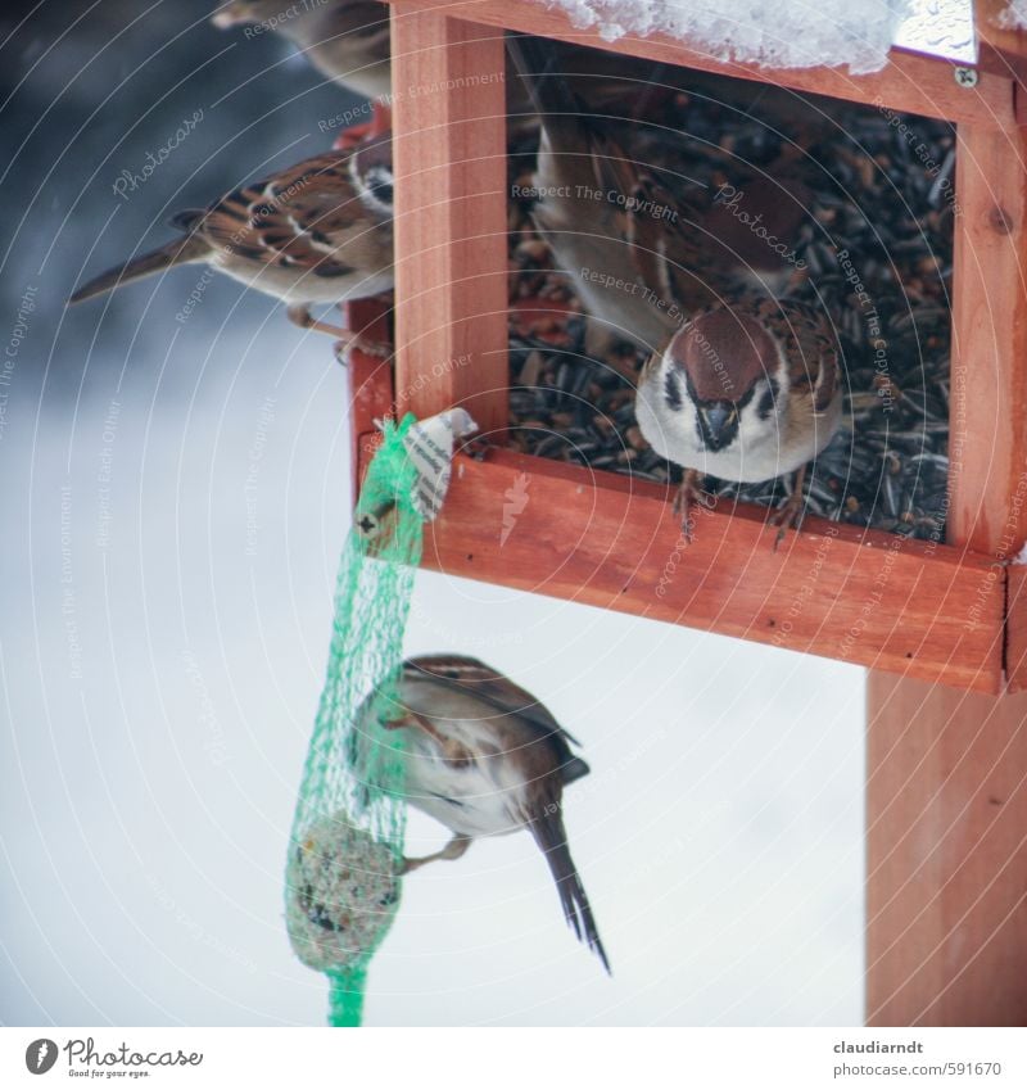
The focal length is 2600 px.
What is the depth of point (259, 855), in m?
1.296
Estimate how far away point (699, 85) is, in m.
1.127
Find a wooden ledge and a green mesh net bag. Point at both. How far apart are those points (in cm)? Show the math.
Wooden ledge: pixel (720, 569), depth ≈ 95.6 cm
Green mesh net bag: pixel (352, 704), depth ≈ 101.2 cm
Gap in the image plane ≈ 14.9 cm
Depth gap = 101.2 - 95.6 = 5.6 cm
Straight-line distance = sqrt(gap in the image plane^2 + depth gap^2) = sqrt(14.9^2 + 5.6^2) = 15.9 cm
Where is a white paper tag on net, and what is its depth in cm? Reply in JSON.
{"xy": [435, 456], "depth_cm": 92.4}
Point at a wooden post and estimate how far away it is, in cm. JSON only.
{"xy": [449, 215], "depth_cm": 91.6}
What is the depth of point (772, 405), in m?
0.948
